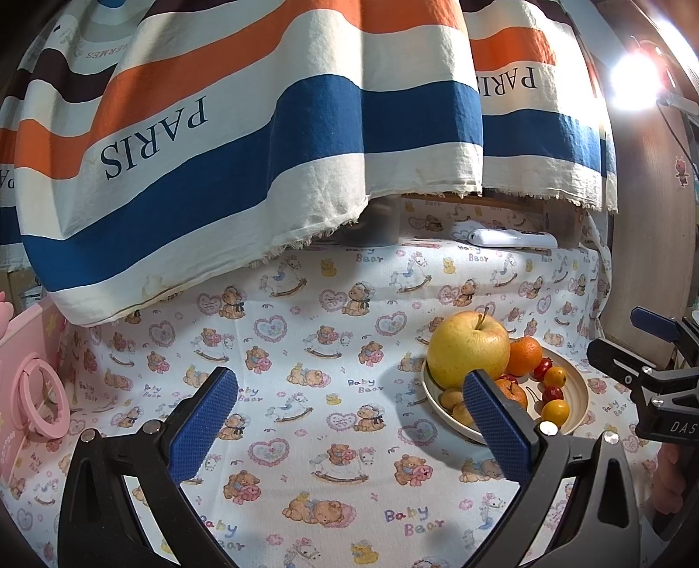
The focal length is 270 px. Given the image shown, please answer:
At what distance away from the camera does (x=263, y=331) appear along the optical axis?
27.8 centimetres

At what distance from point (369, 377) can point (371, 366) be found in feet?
0.051

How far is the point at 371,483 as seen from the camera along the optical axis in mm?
162

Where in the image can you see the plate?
(572, 393)

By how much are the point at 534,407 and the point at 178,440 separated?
0.966 feet

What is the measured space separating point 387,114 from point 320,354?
10.22 inches

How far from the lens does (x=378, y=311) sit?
287mm

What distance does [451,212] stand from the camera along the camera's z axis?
40.4cm

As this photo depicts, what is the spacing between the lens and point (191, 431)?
6.1cm

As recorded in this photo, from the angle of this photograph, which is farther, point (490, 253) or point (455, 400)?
point (490, 253)

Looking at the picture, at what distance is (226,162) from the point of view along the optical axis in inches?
7.45

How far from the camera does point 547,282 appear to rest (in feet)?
1.045

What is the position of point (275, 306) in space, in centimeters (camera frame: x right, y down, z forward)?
(-7.4, 1.6, 27.1)

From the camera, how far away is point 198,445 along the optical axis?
0.063m

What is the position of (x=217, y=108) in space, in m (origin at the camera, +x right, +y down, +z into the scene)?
(-0.117, -0.164, 0.178)

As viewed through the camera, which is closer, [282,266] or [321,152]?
[321,152]

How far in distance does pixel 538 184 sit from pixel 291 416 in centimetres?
38.7

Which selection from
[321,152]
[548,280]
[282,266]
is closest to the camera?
[321,152]
